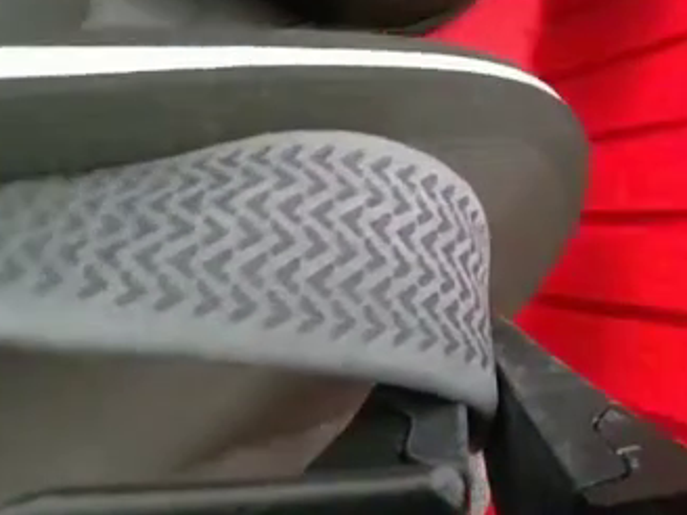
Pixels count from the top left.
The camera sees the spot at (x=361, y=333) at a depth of 7.9 centimeters.
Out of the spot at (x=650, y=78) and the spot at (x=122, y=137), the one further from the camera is the spot at (x=650, y=78).
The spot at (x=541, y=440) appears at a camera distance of 6.9 centimeters.
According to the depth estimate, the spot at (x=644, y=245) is 22.1 centimeters from the camera.
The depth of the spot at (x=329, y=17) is 20.6 centimeters.
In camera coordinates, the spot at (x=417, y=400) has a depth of 7.5 centimeters.
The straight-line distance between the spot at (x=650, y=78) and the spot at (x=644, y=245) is 6.2 centimeters.
